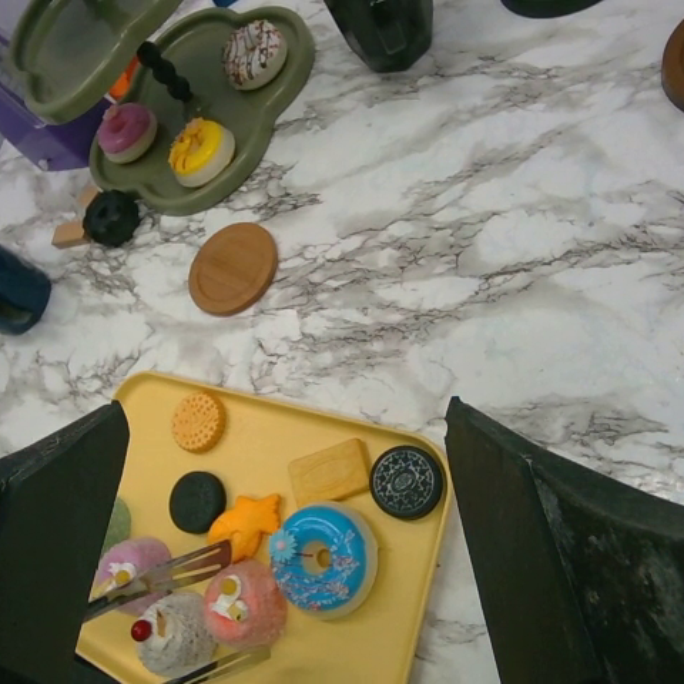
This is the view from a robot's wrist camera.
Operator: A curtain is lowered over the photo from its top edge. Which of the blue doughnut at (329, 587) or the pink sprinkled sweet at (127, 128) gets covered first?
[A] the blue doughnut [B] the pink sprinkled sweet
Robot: B
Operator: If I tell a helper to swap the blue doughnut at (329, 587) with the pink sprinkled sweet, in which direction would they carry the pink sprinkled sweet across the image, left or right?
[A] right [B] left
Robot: A
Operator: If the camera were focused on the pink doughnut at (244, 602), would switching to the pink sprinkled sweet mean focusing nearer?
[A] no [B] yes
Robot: A
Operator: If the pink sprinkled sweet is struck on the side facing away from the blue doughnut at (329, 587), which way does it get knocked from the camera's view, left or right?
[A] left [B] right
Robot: B
